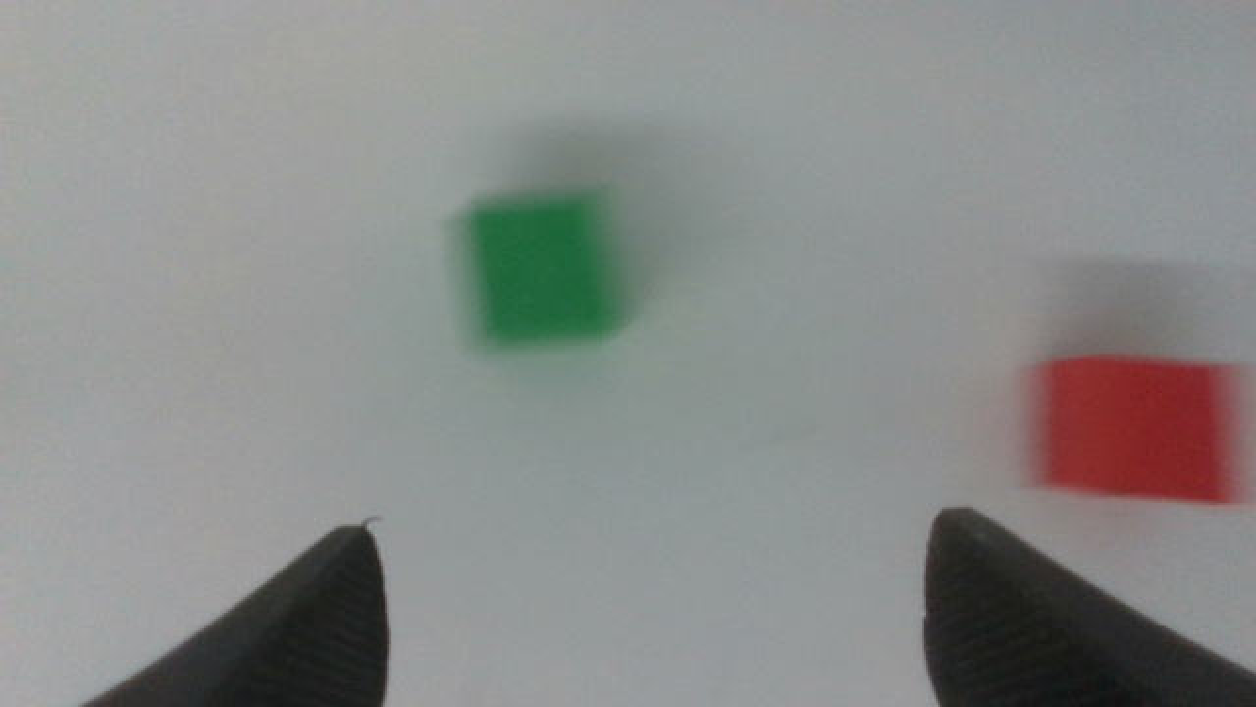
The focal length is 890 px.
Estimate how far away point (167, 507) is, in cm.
34.0
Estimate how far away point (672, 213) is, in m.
0.362
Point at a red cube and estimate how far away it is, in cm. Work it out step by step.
Location: (1135, 435)
Edges: (1140, 360), (1140, 493)
Span in pixels = 493 − 360 = 133 px
Actual span ≈ 4.5 cm
Distance from the camera = focal length × actual span / span in pixels = 890 × 4.5 / 133 = 30.1 cm
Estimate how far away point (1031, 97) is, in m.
0.377
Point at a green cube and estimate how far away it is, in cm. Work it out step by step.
Location: (538, 248)
Edges: (538, 198), (549, 339)
Span in pixels = √((549 − 538)² + (339 − 198)²) = 141 px
Actual span ≈ 4.9 cm
Distance from the camera = focal length × actual span / span in pixels = 890 × 4.9 / 141 = 30.9 cm
